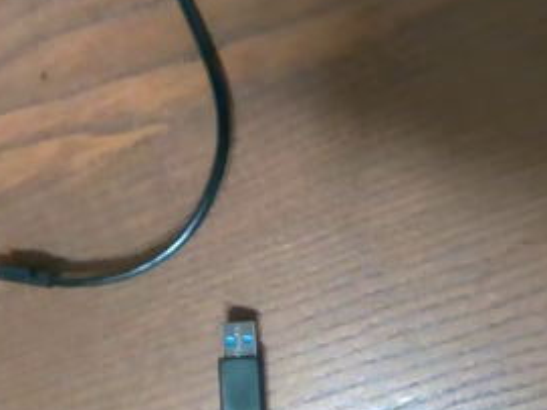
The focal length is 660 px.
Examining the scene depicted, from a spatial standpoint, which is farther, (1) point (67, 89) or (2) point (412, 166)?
(1) point (67, 89)

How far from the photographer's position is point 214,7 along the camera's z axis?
24.4cm

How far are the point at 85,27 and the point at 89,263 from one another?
0.301 ft

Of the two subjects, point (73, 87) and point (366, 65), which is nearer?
point (366, 65)

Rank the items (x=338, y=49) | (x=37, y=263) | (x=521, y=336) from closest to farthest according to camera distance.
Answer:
(x=521, y=336) → (x=338, y=49) → (x=37, y=263)

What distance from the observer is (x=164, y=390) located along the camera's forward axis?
0.239 metres

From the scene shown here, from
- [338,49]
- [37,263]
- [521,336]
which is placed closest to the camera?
[521,336]

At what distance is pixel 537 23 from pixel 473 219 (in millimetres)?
68

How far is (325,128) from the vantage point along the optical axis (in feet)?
0.754

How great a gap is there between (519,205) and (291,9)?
10.5cm

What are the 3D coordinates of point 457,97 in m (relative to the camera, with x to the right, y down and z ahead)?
(0.062, -0.036, 0.219)

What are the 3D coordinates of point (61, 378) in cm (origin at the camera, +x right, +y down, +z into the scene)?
(-8.1, 6.6, 25.1)

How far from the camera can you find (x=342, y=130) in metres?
0.228

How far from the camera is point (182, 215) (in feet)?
0.794

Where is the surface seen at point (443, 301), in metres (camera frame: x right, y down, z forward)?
(0.056, 0.032, 0.216)

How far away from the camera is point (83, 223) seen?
9.94 inches

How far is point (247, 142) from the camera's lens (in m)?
0.237

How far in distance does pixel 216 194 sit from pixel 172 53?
0.185 ft

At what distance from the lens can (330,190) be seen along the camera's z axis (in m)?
0.228

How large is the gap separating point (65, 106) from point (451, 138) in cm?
14.7

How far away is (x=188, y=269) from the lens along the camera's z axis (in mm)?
240

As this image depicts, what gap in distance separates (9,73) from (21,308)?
94mm
